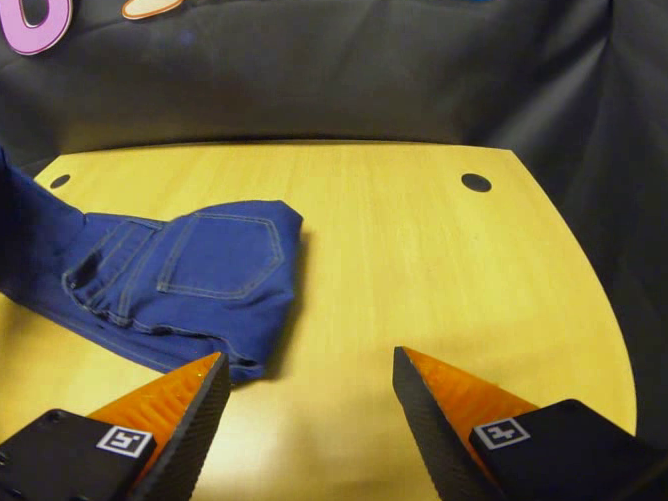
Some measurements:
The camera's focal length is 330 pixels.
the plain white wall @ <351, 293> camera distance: No plain white wall visible.
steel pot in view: Nope.
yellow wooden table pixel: <428, 277>
